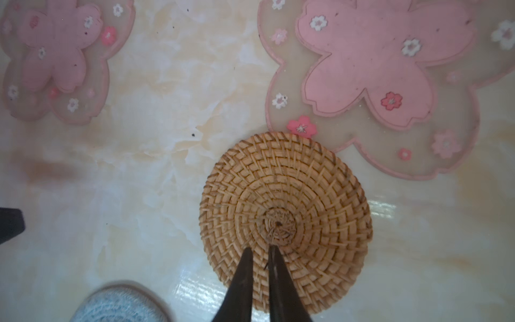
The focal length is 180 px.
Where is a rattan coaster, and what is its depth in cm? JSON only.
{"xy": [283, 195], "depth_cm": 11.5}
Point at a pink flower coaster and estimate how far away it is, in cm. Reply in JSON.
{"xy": [70, 37], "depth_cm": 16.2}
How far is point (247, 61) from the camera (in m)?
0.130
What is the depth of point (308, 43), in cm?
12.1
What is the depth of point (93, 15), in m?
0.158
